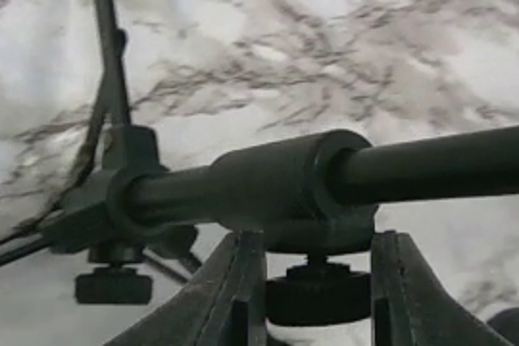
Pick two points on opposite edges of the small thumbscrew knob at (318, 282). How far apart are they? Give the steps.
Real size ~ 1.3 cm
Edge pixels: (318, 256), (318, 325)
Apparent size = 325 - 256 = 69 px
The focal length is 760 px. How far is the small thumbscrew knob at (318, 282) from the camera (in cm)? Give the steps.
Depth = focal length * real size / apparent size = 760 * 1.3 / 69 = 14.3 cm
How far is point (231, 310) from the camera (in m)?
0.10
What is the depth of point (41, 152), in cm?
26.0
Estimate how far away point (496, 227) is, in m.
0.42
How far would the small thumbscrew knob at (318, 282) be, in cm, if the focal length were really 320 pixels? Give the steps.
Depth = focal length * real size / apparent size = 320 * 1.3 / 69 = 6.0 cm
